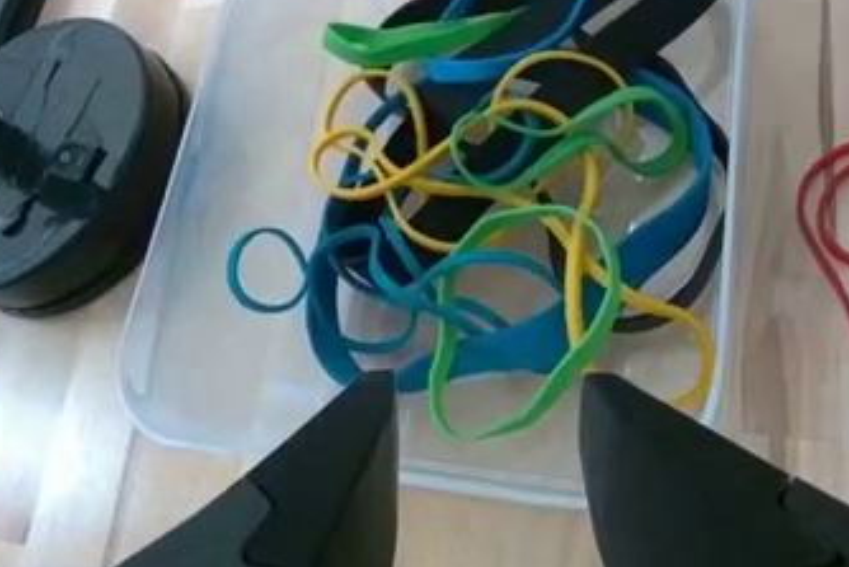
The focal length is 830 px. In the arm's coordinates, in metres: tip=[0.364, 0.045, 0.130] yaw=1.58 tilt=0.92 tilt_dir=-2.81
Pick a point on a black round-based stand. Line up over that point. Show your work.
Black round-based stand: pixel (16, 247)
Spot straight below the gripper: (647, 558)
Gap right in the picture ≈ -0.212 m
Gap up in the picture ≈ 0.120 m
Picture right, in the arm's axes = (cos(yaw), sin(yaw)) = (cos(1.58), sin(1.58)) = (-0.009, 1.000)
Picture up, in the arm's axes = (-sin(yaw), cos(yaw)) = (-1.000, -0.009)
Move = gap right × picture right + gap up × picture up = -0.212 × (-0.009, 1.000) + 0.120 × (-1.000, -0.009) = (-0.118, -0.213) m
New position = tip + move = (0.364, 0.045) + (-0.118, -0.213) = (0.246, -0.168) m
Length of the move = √((-0.118)² + (-0.213)²) = 0.244 m
Lined up already (within 0.02 m)? 0.244 ≥ 0.02, so no
